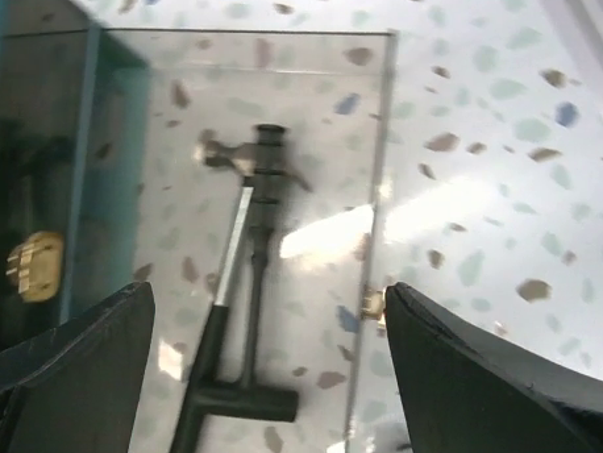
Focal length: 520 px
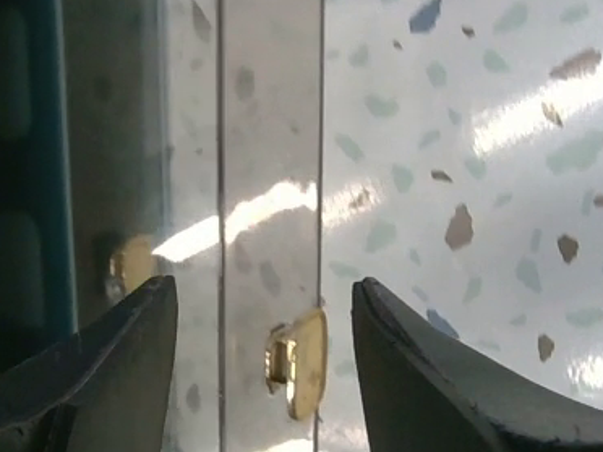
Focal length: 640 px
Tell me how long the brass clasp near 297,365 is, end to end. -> It comes to about 0.035 m.
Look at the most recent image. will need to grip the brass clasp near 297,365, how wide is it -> Probably around 0.023 m.
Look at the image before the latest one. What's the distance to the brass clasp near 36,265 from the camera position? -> Roughly 0.285 m.
